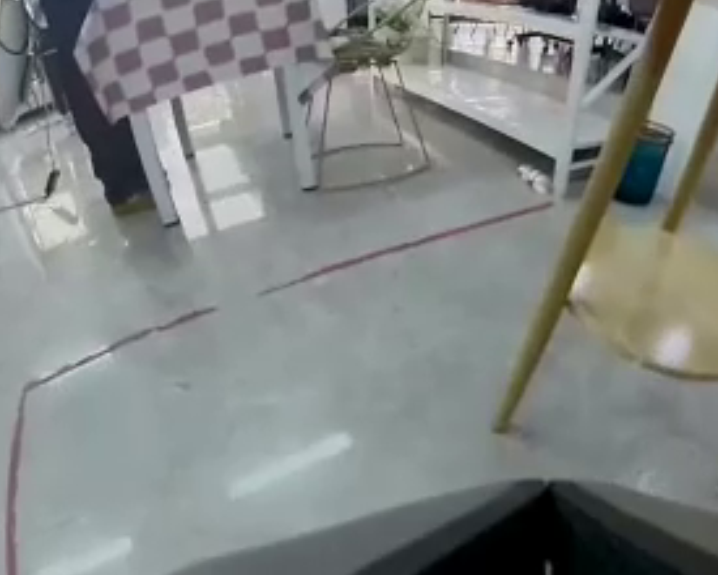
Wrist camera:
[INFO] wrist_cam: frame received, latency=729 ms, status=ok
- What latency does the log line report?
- 729 ms
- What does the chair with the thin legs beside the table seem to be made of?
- It seems to be made of thin metal wire or rods.
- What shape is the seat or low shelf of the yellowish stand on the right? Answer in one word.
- Round
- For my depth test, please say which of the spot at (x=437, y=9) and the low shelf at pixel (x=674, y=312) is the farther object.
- The spot at (x=437, y=9).
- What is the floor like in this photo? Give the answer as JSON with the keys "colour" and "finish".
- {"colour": "light grey", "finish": "shiny"}
